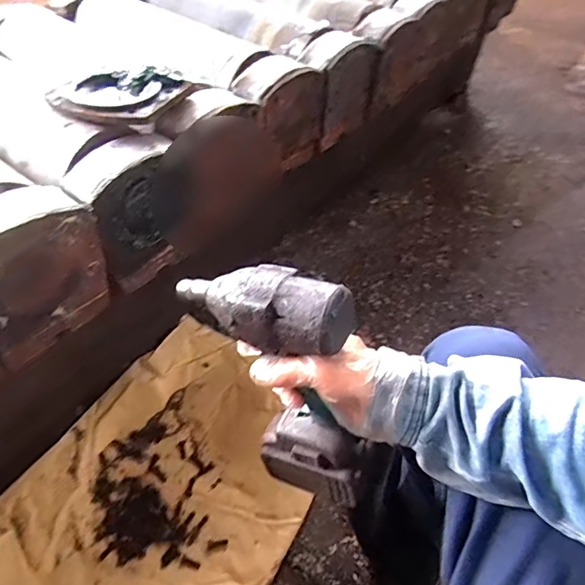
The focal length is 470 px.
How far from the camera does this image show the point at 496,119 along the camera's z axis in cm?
210.6

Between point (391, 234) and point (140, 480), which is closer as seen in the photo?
point (140, 480)

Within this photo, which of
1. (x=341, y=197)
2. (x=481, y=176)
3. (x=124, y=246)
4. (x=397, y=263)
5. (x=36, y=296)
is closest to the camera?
(x=36, y=296)

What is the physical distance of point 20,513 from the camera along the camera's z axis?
0.733 m

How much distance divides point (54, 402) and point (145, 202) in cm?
46.0

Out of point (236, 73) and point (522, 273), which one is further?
point (522, 273)

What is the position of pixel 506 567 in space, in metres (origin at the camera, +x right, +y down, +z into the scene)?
(0.185, 0.238, 0.409)

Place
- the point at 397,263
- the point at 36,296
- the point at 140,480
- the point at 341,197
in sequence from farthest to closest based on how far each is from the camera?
the point at 341,197 → the point at 397,263 → the point at 140,480 → the point at 36,296

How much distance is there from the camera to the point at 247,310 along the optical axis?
36.7 centimetres

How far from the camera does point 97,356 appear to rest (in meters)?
0.923

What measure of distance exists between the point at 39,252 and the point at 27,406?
441 millimetres

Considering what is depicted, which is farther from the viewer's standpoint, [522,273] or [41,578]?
[522,273]

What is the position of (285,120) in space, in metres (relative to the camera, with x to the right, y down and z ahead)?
(-0.012, -0.287, 0.790)

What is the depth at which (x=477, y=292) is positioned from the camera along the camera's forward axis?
1206mm

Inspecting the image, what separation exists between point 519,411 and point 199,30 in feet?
2.818

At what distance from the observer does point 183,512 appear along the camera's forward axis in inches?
30.40

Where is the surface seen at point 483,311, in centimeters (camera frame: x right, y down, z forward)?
(47.0, 4.8, 116.5)

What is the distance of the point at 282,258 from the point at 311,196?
257mm

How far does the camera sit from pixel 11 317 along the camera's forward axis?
1.740 ft

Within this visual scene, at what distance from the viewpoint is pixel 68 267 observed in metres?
0.556

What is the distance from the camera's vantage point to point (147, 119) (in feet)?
1.954

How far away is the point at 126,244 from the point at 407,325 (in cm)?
69.0

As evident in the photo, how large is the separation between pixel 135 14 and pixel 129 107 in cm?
43.0
